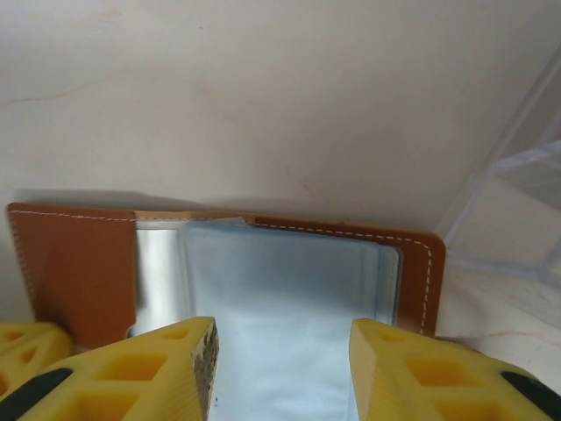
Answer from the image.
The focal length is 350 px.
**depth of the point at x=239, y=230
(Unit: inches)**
Roughly 4 in.

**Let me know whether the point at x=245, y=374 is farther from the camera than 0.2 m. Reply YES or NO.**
NO

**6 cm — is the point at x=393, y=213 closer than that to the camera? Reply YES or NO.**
NO

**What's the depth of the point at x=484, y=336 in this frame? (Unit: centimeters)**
Somewhere near 11 cm.

